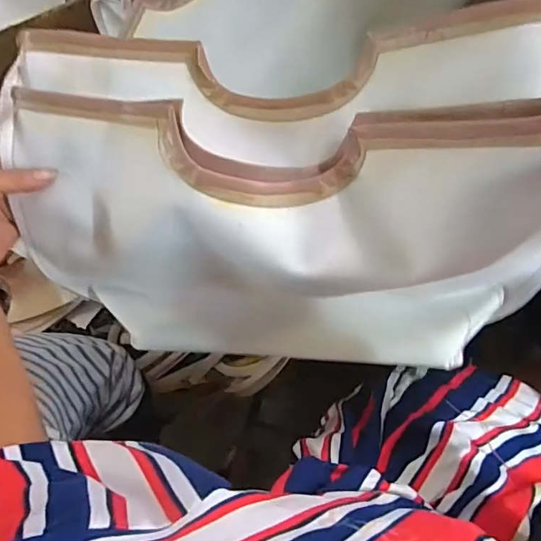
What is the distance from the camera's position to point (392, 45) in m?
0.346

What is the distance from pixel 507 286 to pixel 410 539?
0.270 metres

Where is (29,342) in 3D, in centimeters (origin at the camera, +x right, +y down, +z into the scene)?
(-27.8, 8.7, 61.2)

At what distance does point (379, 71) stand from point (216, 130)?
125mm

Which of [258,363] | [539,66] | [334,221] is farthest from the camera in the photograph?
[258,363]

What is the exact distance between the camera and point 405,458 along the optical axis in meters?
0.361

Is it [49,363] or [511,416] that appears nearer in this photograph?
[511,416]

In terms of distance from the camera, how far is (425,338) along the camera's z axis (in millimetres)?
428

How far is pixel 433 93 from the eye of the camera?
0.333 meters

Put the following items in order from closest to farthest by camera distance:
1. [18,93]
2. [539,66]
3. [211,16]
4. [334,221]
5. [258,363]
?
[539,66] < [334,221] < [18,93] < [211,16] < [258,363]

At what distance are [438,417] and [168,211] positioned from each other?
0.873ft

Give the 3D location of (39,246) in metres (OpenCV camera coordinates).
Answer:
(-0.189, -0.018, 0.439)

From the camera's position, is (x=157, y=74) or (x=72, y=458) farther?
(x=157, y=74)

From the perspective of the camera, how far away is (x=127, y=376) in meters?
0.728

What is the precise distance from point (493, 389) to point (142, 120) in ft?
1.178

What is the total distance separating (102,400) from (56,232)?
332 mm

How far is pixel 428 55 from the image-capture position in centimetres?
33.1

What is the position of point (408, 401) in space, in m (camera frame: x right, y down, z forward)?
(0.120, 0.114, 0.427)

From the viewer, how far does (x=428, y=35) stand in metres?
0.329

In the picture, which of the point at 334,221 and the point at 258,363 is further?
the point at 258,363

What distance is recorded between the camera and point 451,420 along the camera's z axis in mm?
398

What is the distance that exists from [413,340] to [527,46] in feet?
0.770

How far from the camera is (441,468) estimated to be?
1.168 ft
